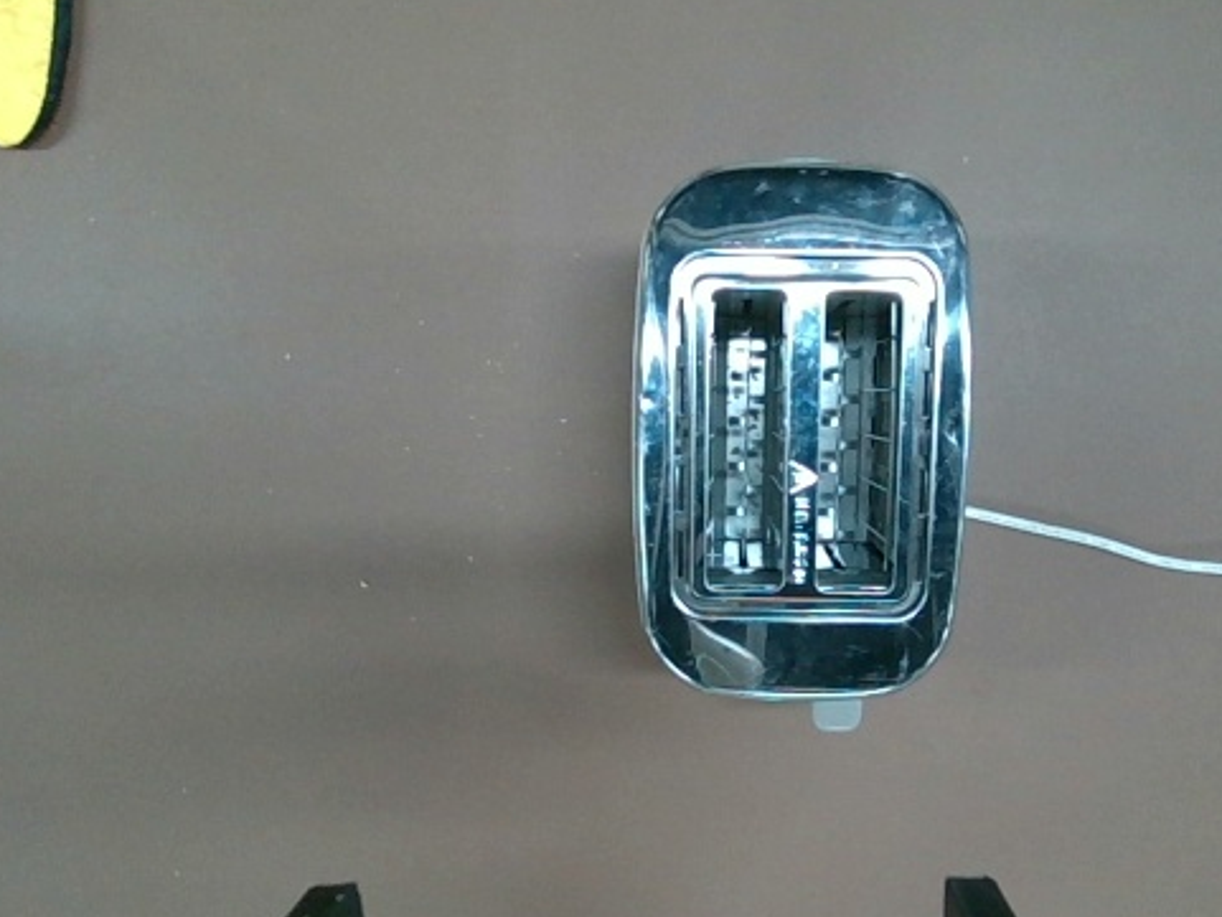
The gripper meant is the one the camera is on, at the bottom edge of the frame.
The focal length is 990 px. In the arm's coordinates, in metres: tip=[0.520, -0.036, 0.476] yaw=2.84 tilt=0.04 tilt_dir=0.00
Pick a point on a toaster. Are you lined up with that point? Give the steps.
Toaster: pixel (796, 461)
Spot straight below the gripper: (714, 581)
Offset right in the picture ~ 0.039 m
Offset up in the picture ~ 0.058 m
Picture right, in the arm's axes = (cos(yaw), sin(yaw)) = (cos(2.84), sin(2.84)) = (-0.955, 0.297)
Picture up, in the arm's axes = (-sin(yaw), cos(yaw)) = (-0.297, -0.955)
Move = offset right * picture right + offset up * picture up = 0.039 * (-0.955, 0.297) + 0.058 * (-0.297, -0.955) = (-0.054, -0.044) m
Target = tip + move = (0.520, -0.036) + (-0.054, -0.044) = (0.466, -0.080) m
Length of the move = sqrt((-0.054)**2 + (-0.044)**2) = 0.070 m
Lined up (within 0.02 m)? 0.070 >= 0.02, so no
